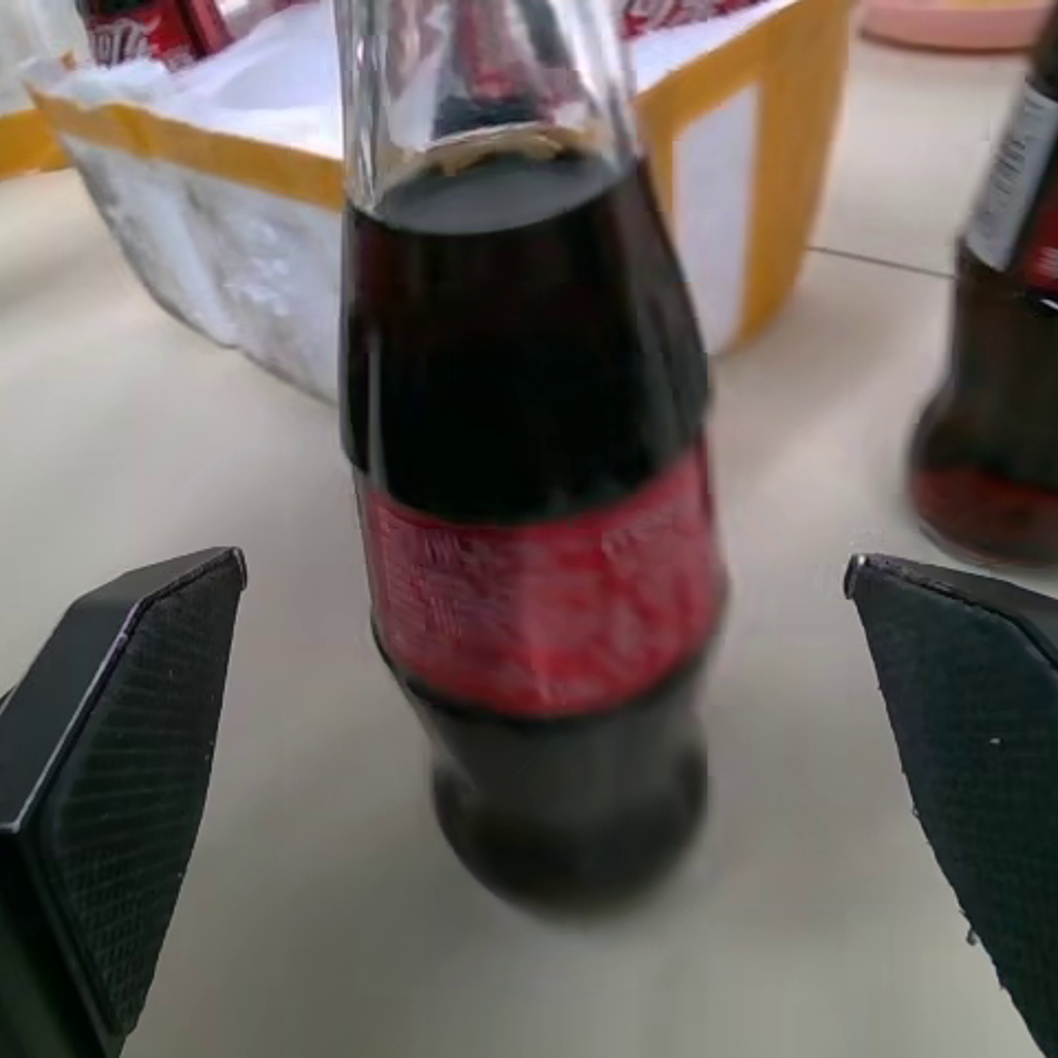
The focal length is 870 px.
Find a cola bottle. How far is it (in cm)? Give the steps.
Position in the image: (1021, 452)
Opposite edges: (1020, 93), (1020, 563)
Apparent span = 563 − 93 = 470 px
True span ≈ 10.5 cm
Distance = focal length × true span / apparent span = 870 × 10.5 / 470 = 19.4 cm
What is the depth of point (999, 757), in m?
0.07
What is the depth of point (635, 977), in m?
0.16
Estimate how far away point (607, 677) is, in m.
0.12
